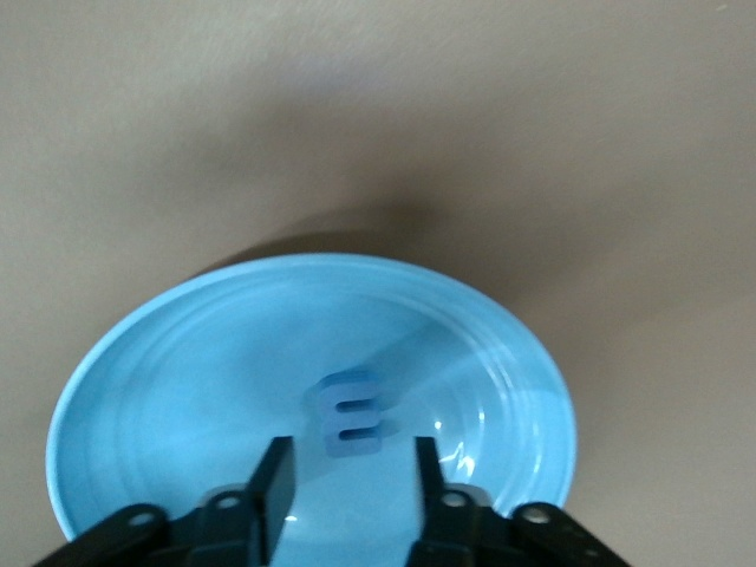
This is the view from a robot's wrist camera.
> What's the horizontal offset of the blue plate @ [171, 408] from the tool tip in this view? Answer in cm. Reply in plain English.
The left/right gap between the gripper fingers and the blue plate measures 7.1 cm left.
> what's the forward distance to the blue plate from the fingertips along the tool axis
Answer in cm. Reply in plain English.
The blue plate lies ahead of the gripper tips, along the gripper axis, by 1.4 cm.
